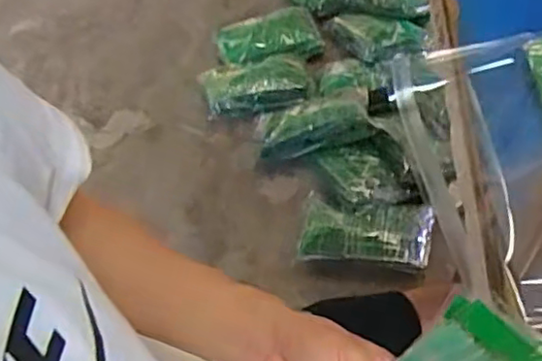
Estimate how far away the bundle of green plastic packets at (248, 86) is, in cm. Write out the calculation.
Edges: (204, 97), (311, 76)
Physical size ≈ 28.2 cm
Apparent size = √((311 − 204)² + (97 − 76)²) = 109 px
Focal length ≈ 620 px
Distance from the camera = focal length × physical size ÷ apparent size = 620 × 28.2 ÷ 109 = 160.4 cm
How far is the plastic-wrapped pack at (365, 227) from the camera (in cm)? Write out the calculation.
Edges: (301, 227), (432, 243)
Physical size ≈ 28.2 cm
Apparent size = √((432 − 301)² + (243 − 227)²) = 132 px
Distance from the camera = focal length × physical size ÷ apparent size = 620 × 28.2 ÷ 132 = 132.5 cm
